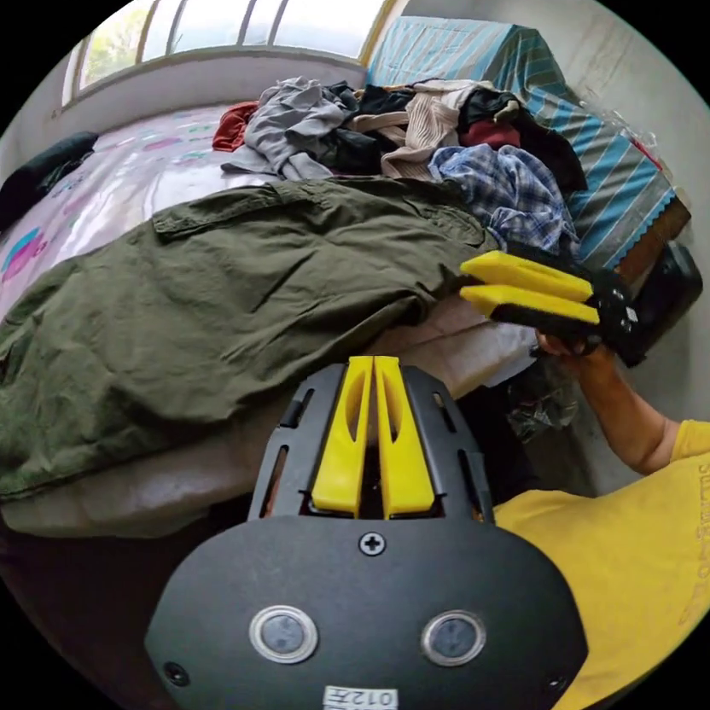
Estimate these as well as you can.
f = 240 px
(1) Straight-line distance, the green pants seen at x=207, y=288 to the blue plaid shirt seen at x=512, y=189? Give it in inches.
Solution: about 26.5 in
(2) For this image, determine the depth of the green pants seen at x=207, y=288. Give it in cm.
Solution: about 20.3 cm
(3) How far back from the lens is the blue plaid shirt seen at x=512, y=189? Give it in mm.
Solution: about 437 mm
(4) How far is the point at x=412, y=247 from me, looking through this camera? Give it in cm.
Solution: about 29.6 cm
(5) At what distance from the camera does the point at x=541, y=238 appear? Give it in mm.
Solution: about 420 mm
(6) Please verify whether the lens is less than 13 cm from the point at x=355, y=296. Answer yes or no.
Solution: no
